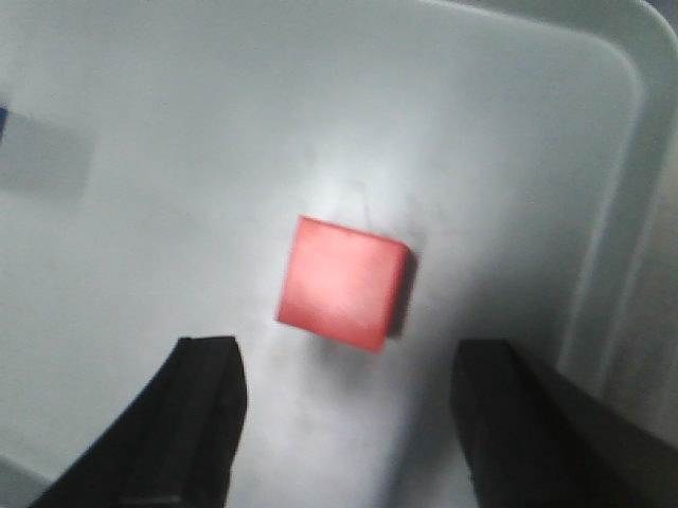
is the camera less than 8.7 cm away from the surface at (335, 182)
nope

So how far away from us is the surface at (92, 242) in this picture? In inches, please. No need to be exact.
8 in

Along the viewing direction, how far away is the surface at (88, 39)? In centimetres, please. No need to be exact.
22 cm

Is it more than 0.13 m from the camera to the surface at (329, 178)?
yep

